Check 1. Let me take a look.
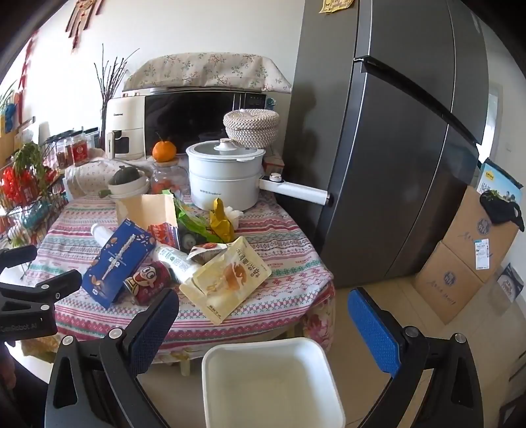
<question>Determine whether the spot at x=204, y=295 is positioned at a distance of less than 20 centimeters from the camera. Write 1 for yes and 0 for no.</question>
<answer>0</answer>
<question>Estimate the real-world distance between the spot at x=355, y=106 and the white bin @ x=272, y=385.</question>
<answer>around 73 centimeters</answer>
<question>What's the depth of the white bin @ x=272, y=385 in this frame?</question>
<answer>around 40 centimeters</answer>
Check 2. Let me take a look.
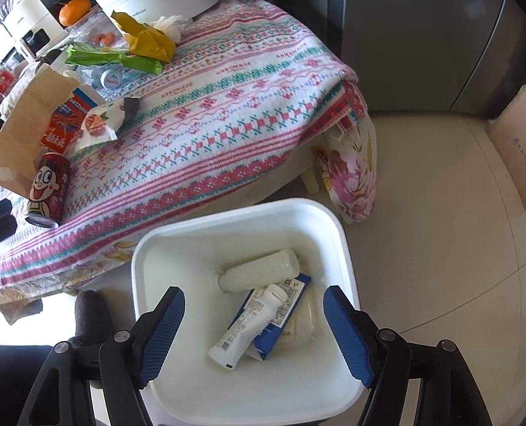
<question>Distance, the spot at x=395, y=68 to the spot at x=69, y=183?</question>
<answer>around 61 centimeters</answer>
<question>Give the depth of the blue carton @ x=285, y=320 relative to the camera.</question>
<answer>around 35 centimeters</answer>
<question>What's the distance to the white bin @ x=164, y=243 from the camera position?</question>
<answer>around 24 centimeters</answer>
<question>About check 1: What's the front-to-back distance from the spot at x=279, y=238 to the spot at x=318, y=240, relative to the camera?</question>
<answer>around 12 centimeters</answer>
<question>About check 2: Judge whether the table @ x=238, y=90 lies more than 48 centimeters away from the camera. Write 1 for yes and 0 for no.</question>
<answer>0</answer>
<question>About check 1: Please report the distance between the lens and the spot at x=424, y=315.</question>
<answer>around 68 centimeters</answer>
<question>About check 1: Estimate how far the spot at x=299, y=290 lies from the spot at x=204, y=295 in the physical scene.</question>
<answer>around 18 centimeters</answer>
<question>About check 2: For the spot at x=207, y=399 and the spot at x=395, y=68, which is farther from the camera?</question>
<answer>the spot at x=395, y=68</answer>
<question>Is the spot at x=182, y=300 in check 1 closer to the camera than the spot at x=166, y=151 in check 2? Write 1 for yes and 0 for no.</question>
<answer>0</answer>
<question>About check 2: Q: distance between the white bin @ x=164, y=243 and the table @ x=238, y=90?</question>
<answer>around 18 centimeters</answer>
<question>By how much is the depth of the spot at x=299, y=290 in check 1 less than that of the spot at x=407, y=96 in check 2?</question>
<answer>7 centimeters</answer>
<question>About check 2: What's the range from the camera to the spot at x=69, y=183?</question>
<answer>around 22 centimeters</answer>
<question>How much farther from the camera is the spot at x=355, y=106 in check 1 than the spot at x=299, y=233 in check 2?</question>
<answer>12 centimeters</answer>
